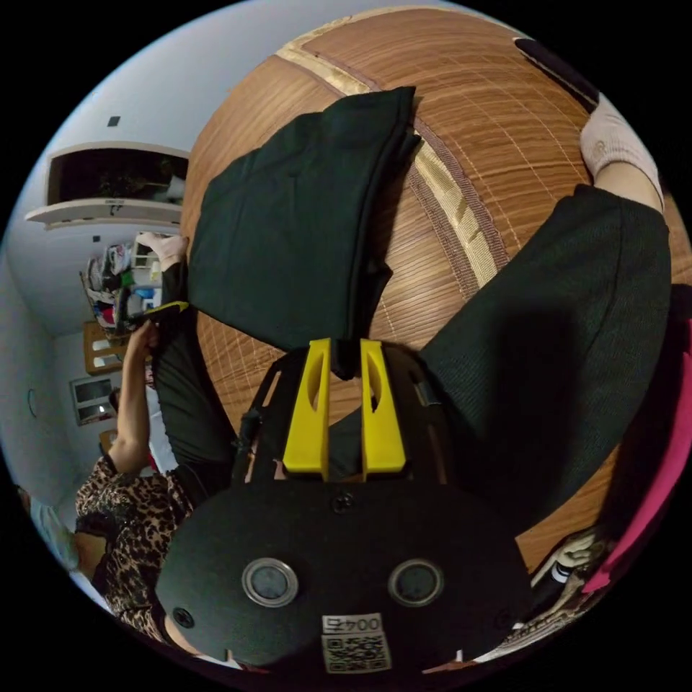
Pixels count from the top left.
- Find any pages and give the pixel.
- Not in frame.
